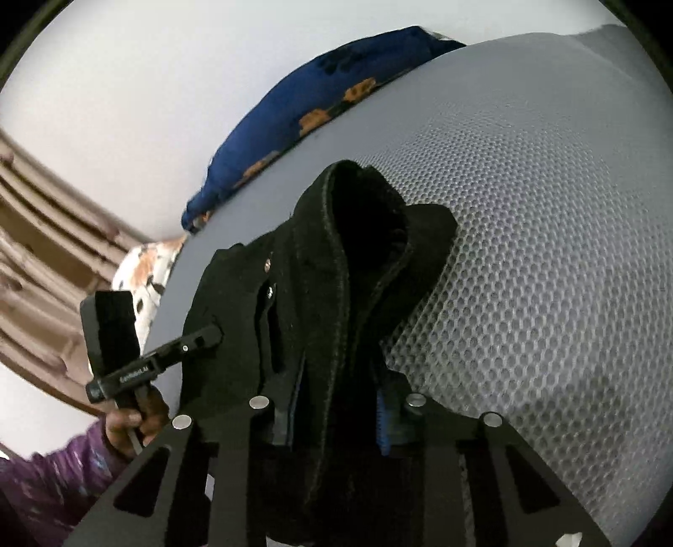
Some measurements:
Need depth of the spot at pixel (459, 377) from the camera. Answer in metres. 0.099
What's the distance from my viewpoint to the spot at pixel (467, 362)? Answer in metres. 0.099
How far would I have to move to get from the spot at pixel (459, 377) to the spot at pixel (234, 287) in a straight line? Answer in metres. 0.179
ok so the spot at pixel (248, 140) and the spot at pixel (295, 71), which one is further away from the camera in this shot spot at pixel (248, 140)
